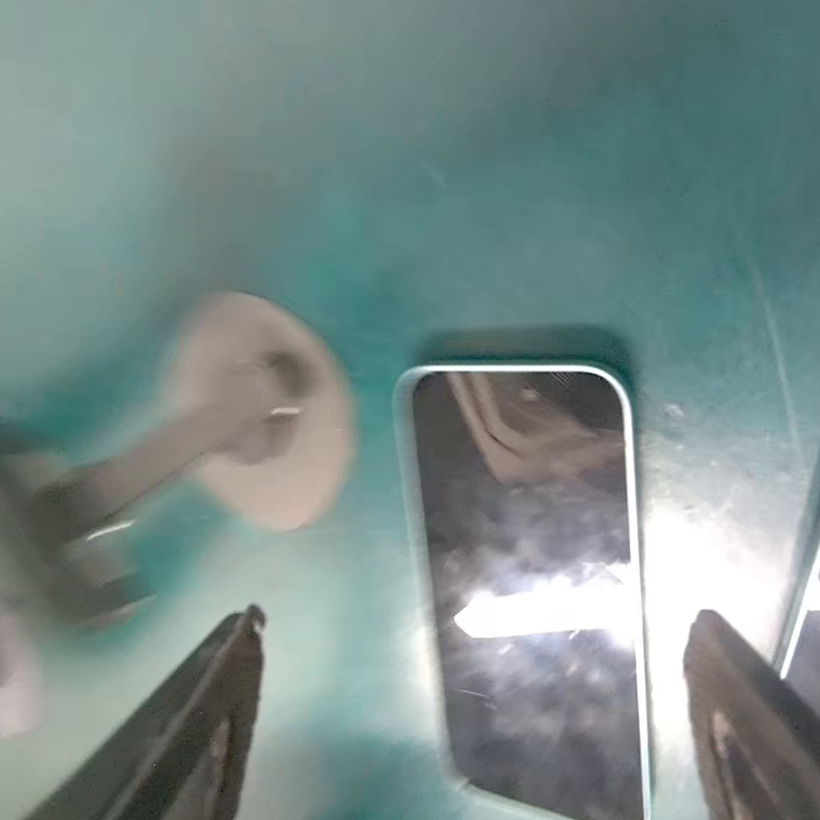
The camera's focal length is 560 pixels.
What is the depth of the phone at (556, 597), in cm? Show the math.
Actual size ≈ 7.3 cm
Edge pixels: (432, 605), (640, 593)
Size in pixels = √((640 − 432)² + (605 − 593)²) = 208 px
Depth = focal length × actual size / size in pixels = 560 × 7.3 / 208 = 19.7 cm
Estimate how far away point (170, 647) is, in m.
0.26
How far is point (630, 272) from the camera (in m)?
0.16
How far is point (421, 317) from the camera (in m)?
0.19
